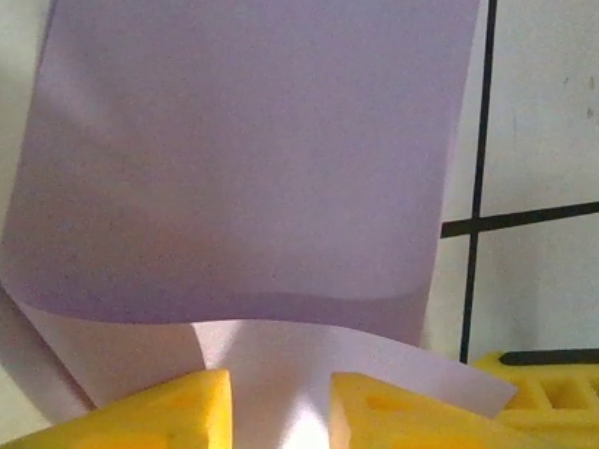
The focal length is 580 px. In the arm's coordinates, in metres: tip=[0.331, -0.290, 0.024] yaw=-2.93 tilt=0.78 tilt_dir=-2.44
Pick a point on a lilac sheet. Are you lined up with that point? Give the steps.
Lilac sheet: at (258, 83)
Going straight down, the gripper lands at: (240, 377)
Offset right in the picture ≈ 0.007 m
Offset up in the picture ≈ 0.051 m
Picture right, in the arm's axes = (cos(yaw), sin(yaw)) = (cos(-2.93), sin(-2.93)) = (-0.978, -0.210)
Picture up, in the arm's axes = (-sin(yaw), cos(yaw)) = (0.210, -0.978)
Move = offset right · picture right + offset up · picture up = 0.007 · (-0.978, -0.210) + 0.051 · (0.210, -0.978) = (0.004, -0.051) m
Target = tip + move = (0.331, -0.290) + (0.004, -0.051) = (0.335, -0.341) m
Distance to move = √(0.004² + (-0.051)²) = 0.051 m
Lined up (within 0.02 m)? 0.051 ≥ 0.02, so no
